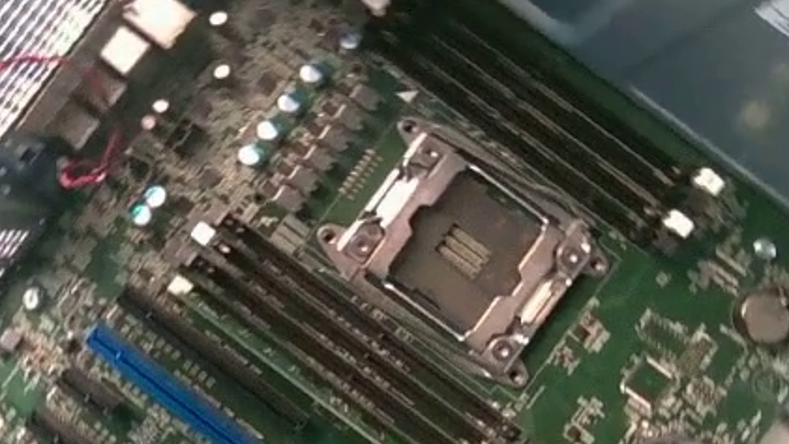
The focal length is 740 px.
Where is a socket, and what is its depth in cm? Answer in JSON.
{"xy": [463, 246], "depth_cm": 30.3}
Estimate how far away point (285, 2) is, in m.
0.310
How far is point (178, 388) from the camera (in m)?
0.294
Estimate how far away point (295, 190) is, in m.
0.304
